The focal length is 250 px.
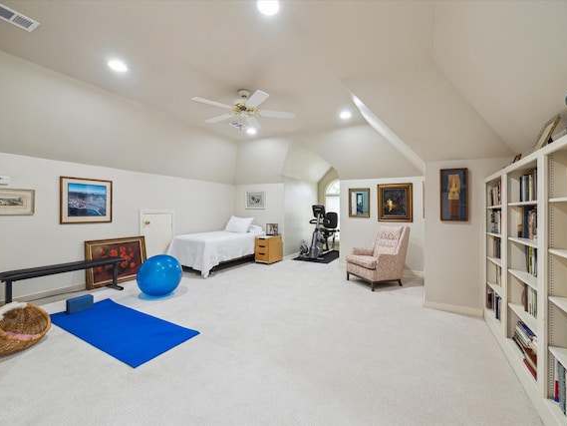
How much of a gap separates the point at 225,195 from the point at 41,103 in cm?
414

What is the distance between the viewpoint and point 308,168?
7.19 m

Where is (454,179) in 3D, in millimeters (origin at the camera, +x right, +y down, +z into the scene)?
(2226, -441, 3129)

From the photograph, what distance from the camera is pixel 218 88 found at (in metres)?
3.39

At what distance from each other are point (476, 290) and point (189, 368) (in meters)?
3.39

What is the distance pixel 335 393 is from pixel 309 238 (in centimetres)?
619

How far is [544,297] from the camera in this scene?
152 cm

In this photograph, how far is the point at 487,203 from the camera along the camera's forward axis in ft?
9.63

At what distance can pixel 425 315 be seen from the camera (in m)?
3.09

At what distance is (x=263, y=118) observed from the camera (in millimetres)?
4615

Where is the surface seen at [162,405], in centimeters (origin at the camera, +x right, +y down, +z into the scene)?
(-81, 130, 172)

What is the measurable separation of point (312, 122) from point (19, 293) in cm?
523

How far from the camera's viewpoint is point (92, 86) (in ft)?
11.8

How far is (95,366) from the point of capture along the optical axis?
2153mm

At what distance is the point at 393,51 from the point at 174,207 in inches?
202

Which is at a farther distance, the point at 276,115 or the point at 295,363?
the point at 276,115

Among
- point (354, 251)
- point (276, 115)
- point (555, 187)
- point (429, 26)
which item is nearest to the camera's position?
point (555, 187)

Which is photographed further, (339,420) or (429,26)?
(429,26)

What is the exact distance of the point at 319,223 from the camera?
6.92 metres

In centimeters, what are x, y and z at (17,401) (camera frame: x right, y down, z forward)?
(-181, 129, 178)

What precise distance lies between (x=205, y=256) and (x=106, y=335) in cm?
227

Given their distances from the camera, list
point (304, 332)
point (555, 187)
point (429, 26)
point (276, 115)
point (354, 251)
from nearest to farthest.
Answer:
1. point (555, 187)
2. point (429, 26)
3. point (304, 332)
4. point (276, 115)
5. point (354, 251)

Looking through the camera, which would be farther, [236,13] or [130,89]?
[130,89]
